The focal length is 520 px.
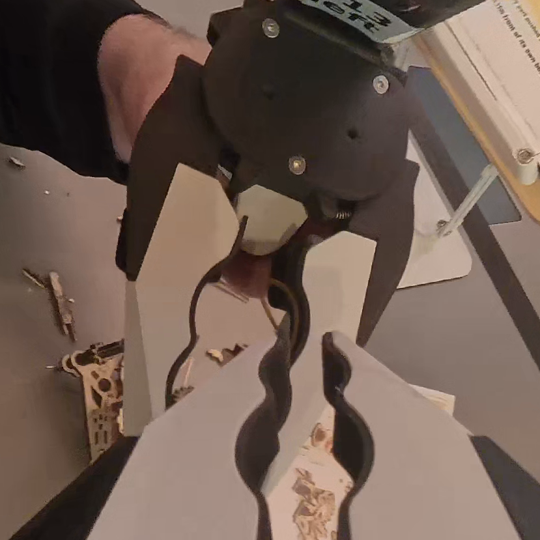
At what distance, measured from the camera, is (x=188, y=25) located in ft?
2.076

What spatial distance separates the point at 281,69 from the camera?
0.617ft

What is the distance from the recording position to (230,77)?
18.3cm

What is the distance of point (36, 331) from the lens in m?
0.380

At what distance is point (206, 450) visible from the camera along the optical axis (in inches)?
3.40

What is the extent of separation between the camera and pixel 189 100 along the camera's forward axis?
0.604ft

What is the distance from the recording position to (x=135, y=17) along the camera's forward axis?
28.2 centimetres
